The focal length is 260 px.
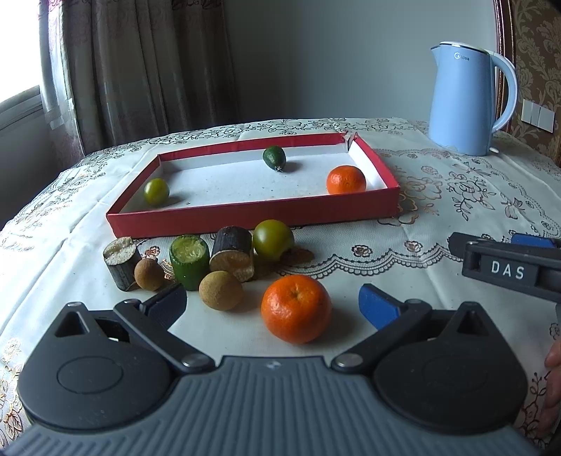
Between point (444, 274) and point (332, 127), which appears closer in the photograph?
point (444, 274)

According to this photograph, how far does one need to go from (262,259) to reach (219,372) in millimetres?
154

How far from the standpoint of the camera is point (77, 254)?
0.241 metres

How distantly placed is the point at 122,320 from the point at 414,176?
372 mm

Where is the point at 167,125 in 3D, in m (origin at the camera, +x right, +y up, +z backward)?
(-0.403, 0.368, -0.889)

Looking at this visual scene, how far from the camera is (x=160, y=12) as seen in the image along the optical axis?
658 mm

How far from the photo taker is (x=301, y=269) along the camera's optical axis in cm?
21.2

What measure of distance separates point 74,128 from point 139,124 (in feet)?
0.811

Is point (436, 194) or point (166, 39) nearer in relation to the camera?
point (436, 194)

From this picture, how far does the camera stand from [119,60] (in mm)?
617

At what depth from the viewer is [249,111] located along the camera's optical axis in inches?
49.53

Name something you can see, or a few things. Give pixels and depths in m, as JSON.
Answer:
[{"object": "yellow-green fruit", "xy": [156, 191], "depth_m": 0.298}, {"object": "light blue electric kettle", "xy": [468, 98], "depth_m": 0.357}, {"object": "dark green fruit", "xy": [274, 158], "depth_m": 0.351}, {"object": "red shallow tray", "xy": [252, 212], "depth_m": 0.239}, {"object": "mandarin", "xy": [346, 179], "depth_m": 0.262}, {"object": "green tomato-like fruit", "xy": [272, 239], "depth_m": 0.205}]

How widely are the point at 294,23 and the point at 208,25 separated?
414 millimetres

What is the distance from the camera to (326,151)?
0.397m

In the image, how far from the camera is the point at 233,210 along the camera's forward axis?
23.6 cm

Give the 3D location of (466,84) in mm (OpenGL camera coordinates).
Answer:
(371, 264, -347)

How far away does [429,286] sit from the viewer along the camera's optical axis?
177 mm
